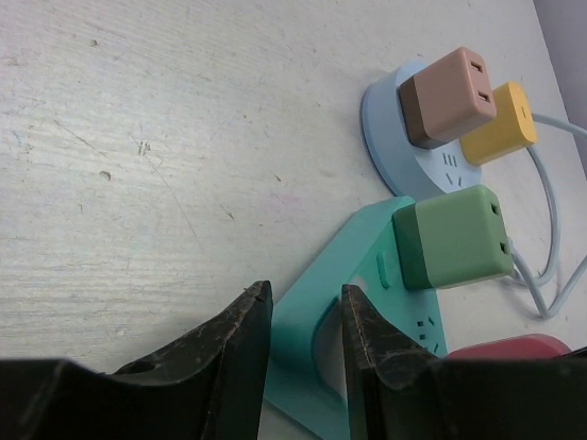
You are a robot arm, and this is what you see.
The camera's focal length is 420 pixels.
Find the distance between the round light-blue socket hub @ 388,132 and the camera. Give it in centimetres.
I'd say 25.2 centimetres.
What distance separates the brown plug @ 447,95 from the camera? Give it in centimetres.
Around 22.7 centimetres.
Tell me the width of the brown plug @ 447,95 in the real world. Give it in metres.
It measures about 0.051 metres.
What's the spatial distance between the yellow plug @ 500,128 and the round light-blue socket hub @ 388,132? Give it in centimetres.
Estimated: 7.9 centimetres.
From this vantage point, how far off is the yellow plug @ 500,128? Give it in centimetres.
Roughly 27.1 centimetres from the viewpoint.
